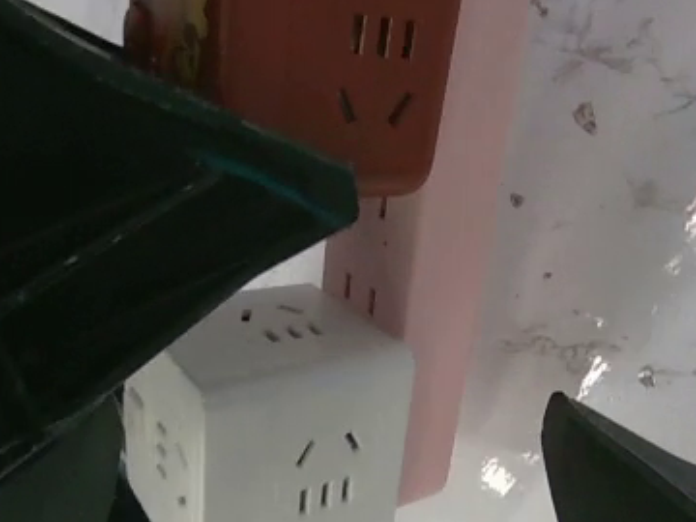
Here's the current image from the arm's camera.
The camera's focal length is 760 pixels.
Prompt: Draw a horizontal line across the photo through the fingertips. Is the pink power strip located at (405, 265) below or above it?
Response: above

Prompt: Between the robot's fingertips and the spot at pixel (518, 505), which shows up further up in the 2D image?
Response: the robot's fingertips

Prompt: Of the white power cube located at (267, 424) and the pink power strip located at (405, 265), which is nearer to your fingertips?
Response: white power cube

